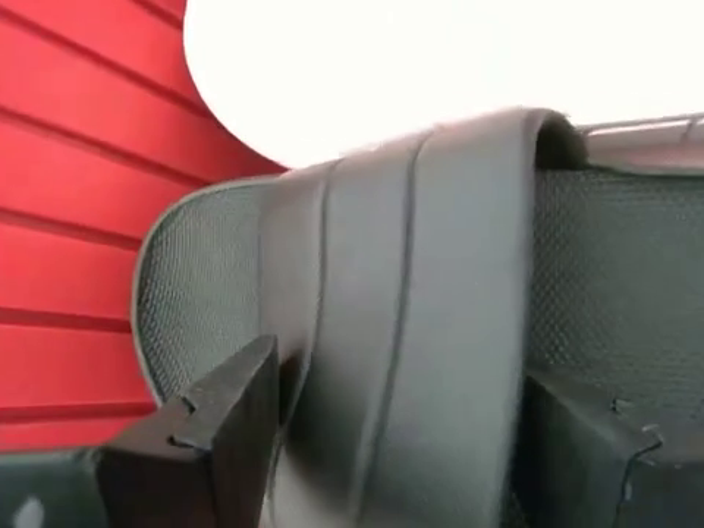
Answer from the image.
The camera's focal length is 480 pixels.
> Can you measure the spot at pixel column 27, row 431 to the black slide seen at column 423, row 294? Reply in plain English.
Measured point to point, the spot at pixel column 27, row 431 and the black slide seen at column 423, row 294 are 5.8 inches apart.
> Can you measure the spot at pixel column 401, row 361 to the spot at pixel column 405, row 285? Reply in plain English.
Measured point to point, the spot at pixel column 401, row 361 and the spot at pixel column 405, row 285 are 0.6 inches apart.
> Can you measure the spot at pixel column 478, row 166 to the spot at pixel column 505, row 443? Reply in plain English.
Measured point to point, the spot at pixel column 478, row 166 and the spot at pixel column 505, row 443 are 1.9 inches apart.
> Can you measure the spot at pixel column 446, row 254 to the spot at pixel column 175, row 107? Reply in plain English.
Measured point to point, the spot at pixel column 446, row 254 and the spot at pixel column 175, row 107 are 6.2 inches apart.
